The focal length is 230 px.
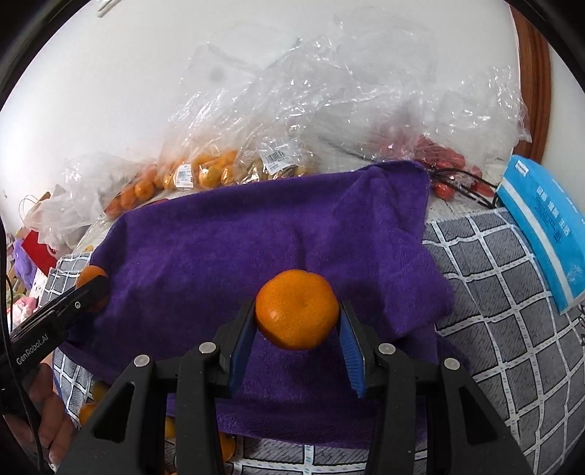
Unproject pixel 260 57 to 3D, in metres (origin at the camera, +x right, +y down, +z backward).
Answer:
(-0.058, -0.300, -0.253)

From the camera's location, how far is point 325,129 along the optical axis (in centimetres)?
22.2

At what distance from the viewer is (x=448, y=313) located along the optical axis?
91 mm

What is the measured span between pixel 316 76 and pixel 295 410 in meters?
0.298

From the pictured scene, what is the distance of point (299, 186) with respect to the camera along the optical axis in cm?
21.4

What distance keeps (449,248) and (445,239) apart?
0.037 feet

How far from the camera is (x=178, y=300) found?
6.88 inches

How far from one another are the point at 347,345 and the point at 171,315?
0.493 feet

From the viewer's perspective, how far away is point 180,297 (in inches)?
6.94

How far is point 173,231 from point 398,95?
0.284 metres

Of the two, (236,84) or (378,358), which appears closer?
(378,358)

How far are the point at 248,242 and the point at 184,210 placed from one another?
99 millimetres

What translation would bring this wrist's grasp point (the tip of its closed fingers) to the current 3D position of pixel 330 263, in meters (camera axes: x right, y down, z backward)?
(0.025, -0.025, -0.043)

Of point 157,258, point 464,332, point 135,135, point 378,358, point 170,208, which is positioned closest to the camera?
point 378,358

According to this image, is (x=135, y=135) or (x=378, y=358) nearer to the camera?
(x=378, y=358)

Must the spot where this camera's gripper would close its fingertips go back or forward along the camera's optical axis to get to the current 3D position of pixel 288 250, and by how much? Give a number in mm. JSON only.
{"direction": "forward", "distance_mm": 61}

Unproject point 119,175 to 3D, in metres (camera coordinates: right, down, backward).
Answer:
(-0.315, -0.131, -0.290)

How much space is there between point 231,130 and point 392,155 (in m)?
0.222

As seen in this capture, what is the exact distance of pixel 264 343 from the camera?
0.139 m

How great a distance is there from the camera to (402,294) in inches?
4.46

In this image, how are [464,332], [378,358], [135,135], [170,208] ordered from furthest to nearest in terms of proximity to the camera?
[135,135]
[170,208]
[464,332]
[378,358]

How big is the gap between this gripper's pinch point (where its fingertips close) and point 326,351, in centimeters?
3.1

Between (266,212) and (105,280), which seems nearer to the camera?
(105,280)

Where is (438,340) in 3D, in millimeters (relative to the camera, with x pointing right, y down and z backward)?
(91, 59, -115)

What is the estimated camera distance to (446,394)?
49 millimetres

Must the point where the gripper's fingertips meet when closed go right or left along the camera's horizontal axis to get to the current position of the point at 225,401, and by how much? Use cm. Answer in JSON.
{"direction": "left", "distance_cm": 4.5}

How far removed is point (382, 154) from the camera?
22.6cm
